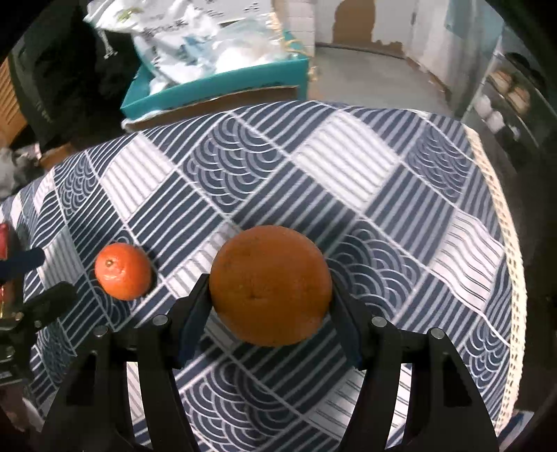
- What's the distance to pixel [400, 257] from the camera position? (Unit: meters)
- 0.141 m
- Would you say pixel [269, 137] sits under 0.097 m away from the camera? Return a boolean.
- false
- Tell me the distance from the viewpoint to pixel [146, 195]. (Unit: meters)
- 0.177 m
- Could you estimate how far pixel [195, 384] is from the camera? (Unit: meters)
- 0.119 m
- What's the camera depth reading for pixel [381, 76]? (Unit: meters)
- 0.851 m
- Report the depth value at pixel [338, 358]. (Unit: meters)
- 0.120 m
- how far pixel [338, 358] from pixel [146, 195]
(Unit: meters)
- 0.208 m
